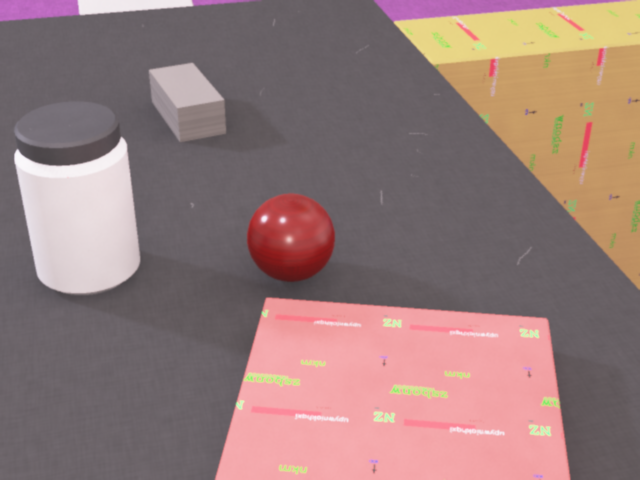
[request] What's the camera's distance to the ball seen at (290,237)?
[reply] 57.6 cm
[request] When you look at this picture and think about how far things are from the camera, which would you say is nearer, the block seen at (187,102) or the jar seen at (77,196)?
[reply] The jar
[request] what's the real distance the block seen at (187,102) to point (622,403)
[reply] 42.7 cm
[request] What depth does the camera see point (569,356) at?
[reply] 55.1 cm
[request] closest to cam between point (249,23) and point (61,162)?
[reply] Point (61,162)
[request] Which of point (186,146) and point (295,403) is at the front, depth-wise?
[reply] Point (295,403)
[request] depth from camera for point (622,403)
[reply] 51.7 cm
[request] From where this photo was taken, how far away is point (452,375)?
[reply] 50.2 cm
